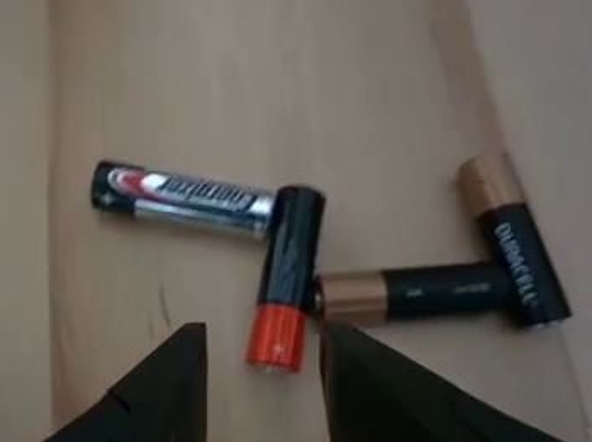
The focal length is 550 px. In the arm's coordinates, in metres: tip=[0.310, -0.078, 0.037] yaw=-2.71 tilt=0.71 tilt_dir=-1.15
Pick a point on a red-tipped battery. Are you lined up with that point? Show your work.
Red-tipped battery: at (285, 295)
Spot straight below the gripper: (255, 370)
Error right in the image ≈ 0.008 m
Error up in the image ≈ 0.018 m
Image right, in the arm's axes = (cos(yaw), sin(yaw)) = (cos(-2.71), sin(-2.71)) = (-0.908, -0.418)
Image up, in the arm's axes = (-sin(yaw), cos(yaw)) = (0.418, -0.908)
Move = error right × image right + error up × image up = 0.008 × (-0.908, -0.418) + 0.018 × (0.418, -0.908) = (0.000, -0.020) m
Goal = tip + move = (0.310, -0.078) + (0.000, -0.020) = (0.310, -0.098) m
Length of the move = √(0.000² + (-0.020)²) = 0.02000 m
Lined up (within 0.02 m)? 0.02000 ≥ 0.02, so no
